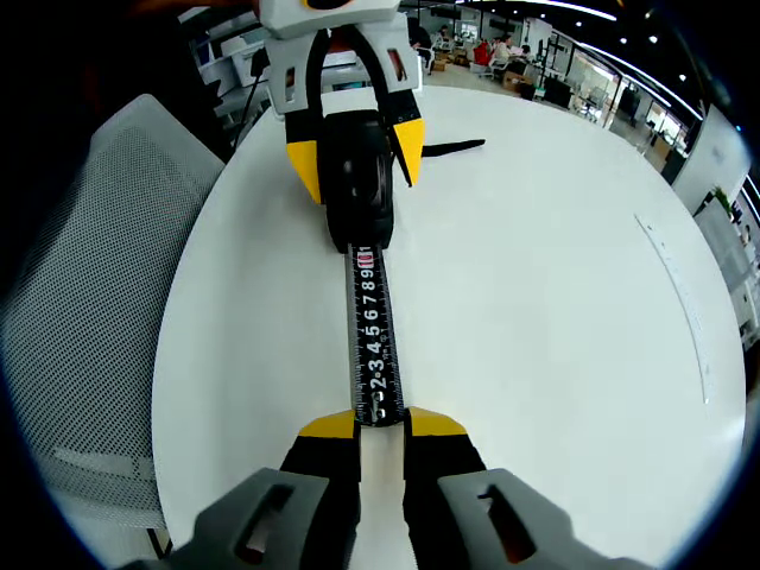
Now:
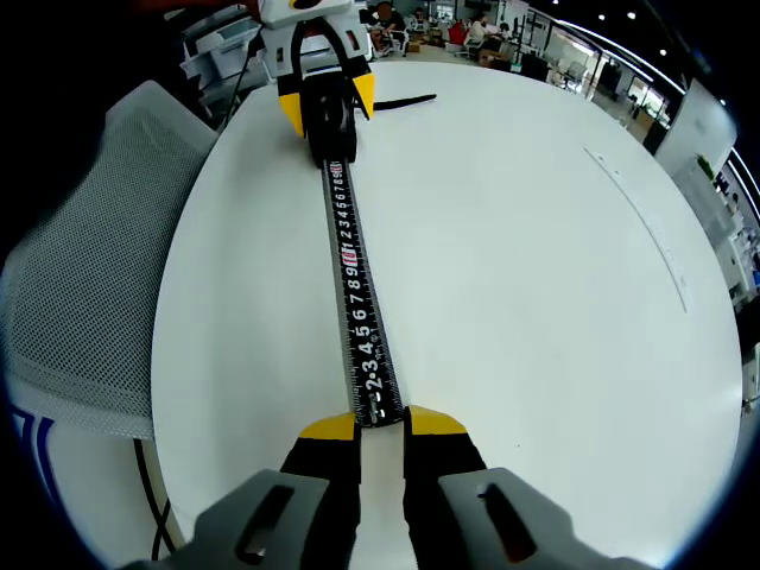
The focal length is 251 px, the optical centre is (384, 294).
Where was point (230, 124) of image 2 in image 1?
[239, 150]
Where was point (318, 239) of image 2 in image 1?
[341, 377]
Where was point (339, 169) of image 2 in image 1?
[369, 263]
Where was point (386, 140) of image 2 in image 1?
[429, 211]
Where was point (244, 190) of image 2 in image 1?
[244, 267]
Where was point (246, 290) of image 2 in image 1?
[253, 428]
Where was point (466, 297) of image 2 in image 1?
[509, 461]
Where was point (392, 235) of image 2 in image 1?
[437, 383]
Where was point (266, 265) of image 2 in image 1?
[275, 402]
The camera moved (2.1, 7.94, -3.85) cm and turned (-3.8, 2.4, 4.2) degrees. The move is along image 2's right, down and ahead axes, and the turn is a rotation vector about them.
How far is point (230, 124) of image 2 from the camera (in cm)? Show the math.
Same point in image 1: (239, 150)
Lens distortion: too large to triangulate
Depth ≈ 30.1 cm
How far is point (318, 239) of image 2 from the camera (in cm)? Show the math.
Same point in image 1: (341, 377)
Lens distortion: small
With the camera's turn undone = (341, 377) rotated by (3.8, -2.4, -4.2) degrees = (337, 363)
Parallax in y = 363 - 239 = 124 px
Pixels from centre = 363 - 294 = 69 px
Depth = (focal length * move down - pixels from centre * move ahead) / parallax = (251 * 7.94 - 69 * (-3.85)) / 124 = (1992.94 - (-265.65)) / 124 = 2258.59 / 124 = 18.2 cm
